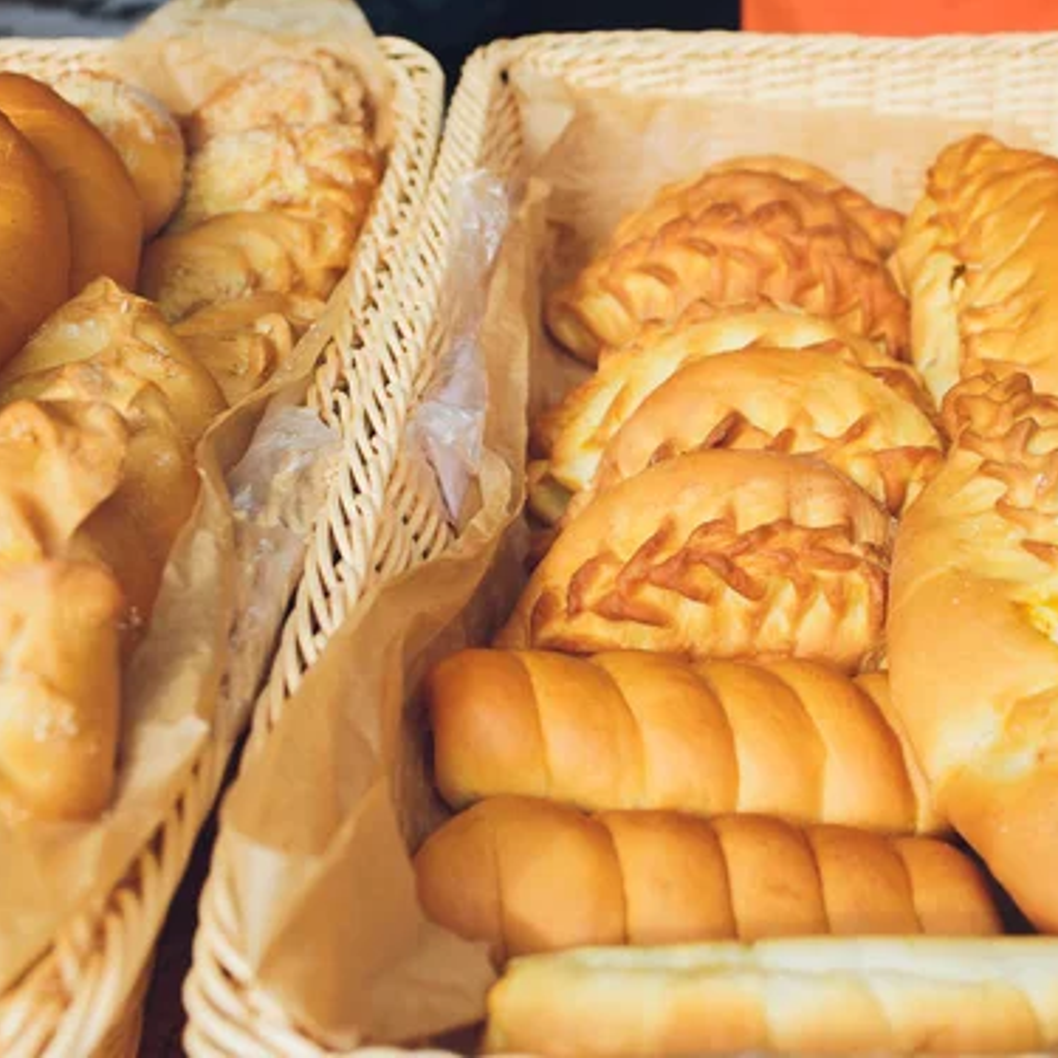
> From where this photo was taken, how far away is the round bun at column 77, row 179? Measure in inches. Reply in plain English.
From where the picture was taken, the round bun at column 77, row 179 is about 25.5 in away.
